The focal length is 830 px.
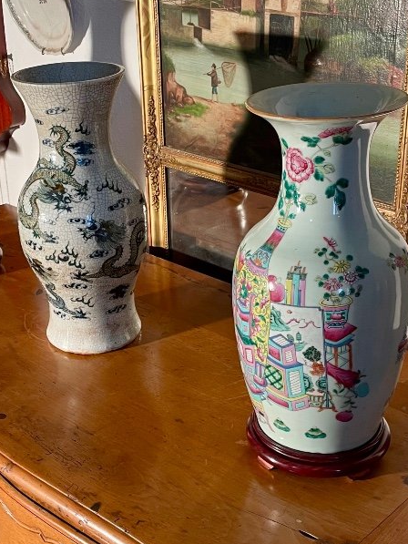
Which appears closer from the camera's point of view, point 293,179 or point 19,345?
point 293,179

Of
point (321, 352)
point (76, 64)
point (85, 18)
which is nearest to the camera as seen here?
point (321, 352)

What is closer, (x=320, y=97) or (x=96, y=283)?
(x=320, y=97)

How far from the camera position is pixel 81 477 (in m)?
1.10

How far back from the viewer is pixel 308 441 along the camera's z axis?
3.56 feet

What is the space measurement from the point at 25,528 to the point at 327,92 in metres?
0.74

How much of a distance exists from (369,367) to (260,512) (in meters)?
0.23

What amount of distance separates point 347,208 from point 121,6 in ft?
2.93

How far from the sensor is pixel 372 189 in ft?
4.40

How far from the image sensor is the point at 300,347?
1009 millimetres

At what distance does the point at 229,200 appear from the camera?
1578mm

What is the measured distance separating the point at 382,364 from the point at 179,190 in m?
0.74

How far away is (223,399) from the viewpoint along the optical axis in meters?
1.26

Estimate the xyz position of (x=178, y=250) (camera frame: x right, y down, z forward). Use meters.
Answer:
(-0.05, -0.04, 1.72)

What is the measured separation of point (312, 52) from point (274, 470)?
2.18 feet

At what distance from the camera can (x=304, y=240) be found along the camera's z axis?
100cm

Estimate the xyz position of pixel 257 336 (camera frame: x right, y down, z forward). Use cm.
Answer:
(7, 8, 104)

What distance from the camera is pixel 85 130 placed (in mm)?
1290

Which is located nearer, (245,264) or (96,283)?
(245,264)

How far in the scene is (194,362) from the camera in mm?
1362

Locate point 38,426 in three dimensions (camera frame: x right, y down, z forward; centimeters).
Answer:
(-24, 23, 121)

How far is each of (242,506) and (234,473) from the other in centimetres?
7

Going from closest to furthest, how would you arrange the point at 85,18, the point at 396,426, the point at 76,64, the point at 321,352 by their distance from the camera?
the point at 321,352 → the point at 396,426 → the point at 76,64 → the point at 85,18
